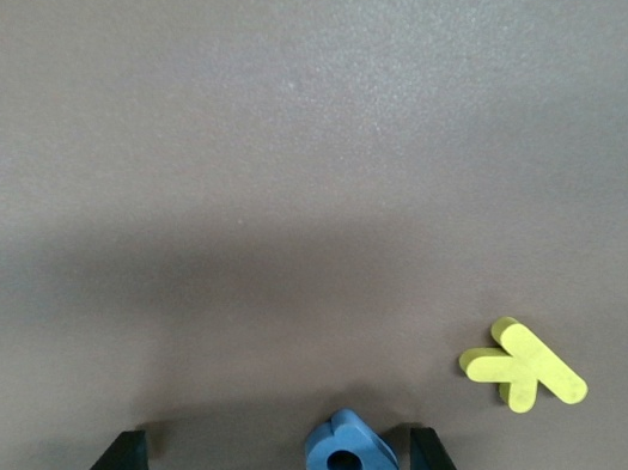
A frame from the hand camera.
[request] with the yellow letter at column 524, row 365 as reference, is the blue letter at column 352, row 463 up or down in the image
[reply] down
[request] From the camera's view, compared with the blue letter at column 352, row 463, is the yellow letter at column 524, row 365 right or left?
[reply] right
